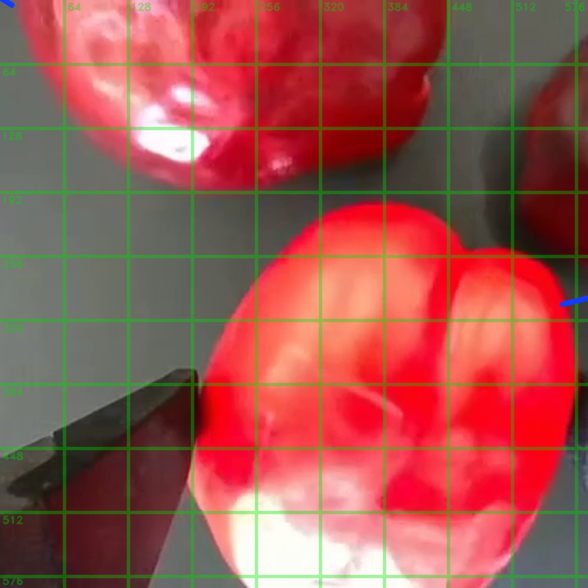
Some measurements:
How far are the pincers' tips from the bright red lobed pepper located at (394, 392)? approximately 0.9 inches
